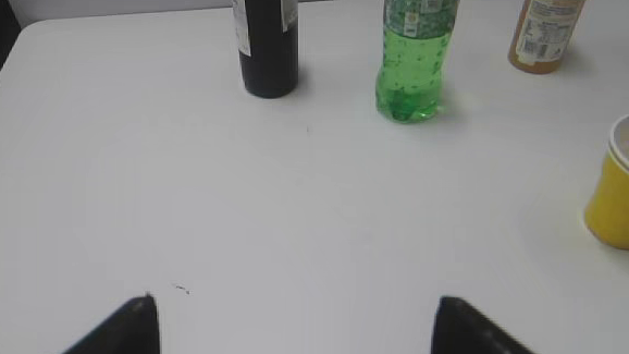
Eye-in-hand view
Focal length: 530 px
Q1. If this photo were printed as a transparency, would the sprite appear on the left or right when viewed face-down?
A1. Left

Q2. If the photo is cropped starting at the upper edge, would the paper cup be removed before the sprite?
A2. No

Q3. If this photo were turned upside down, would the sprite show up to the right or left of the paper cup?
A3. Right

